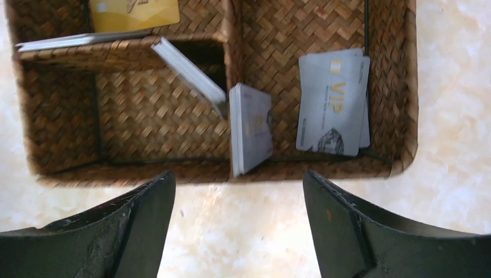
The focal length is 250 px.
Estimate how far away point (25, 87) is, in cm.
17.7
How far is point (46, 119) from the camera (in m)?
0.19
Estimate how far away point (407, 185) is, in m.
0.22
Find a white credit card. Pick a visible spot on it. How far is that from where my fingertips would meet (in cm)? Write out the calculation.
Where the fingertips would meet: at (238, 175), depth ≈ 14.9 cm
White credit card: at (333, 77), depth ≈ 21.4 cm
Ahead = object depth − fingertip depth = 21.4 − 14.9 = 6.5 cm
Right of the fingertips ≈ 7.9 cm
Down from the fingertips ≈ -7.4 cm
Straight-line distance = √(ahead² + right² + down²) = √(6.5² + 7.9² + (-7.4)²) = 12.6 cm
